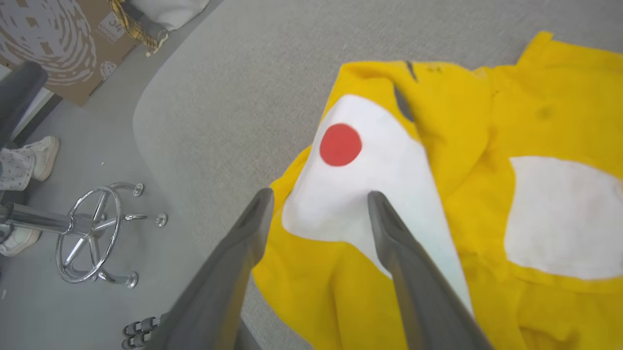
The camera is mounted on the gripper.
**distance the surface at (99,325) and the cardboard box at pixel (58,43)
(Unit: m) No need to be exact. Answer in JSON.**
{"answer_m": 1.22}

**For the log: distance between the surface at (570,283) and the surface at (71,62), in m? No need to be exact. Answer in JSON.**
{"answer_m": 1.73}

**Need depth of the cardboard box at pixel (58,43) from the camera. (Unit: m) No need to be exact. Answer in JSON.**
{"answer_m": 1.03}

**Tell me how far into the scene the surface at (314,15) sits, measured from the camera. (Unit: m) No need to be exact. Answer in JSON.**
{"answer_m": 0.25}

